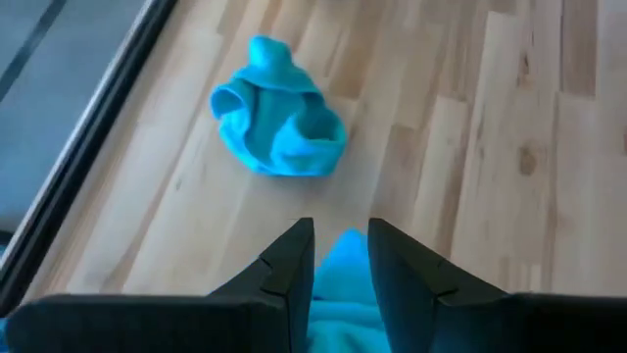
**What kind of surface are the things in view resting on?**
They are resting on a light brown wooden surface made of joined strips.

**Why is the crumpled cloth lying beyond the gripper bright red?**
The crumpled cloth is not red; it is bright teal blue.

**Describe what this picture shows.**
A black two-fingered gripper is positioned over a piece of teal fabric, with another crumpled teal cloth lying farther away on a wooden surface.

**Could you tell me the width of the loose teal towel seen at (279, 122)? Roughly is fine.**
112 millimetres

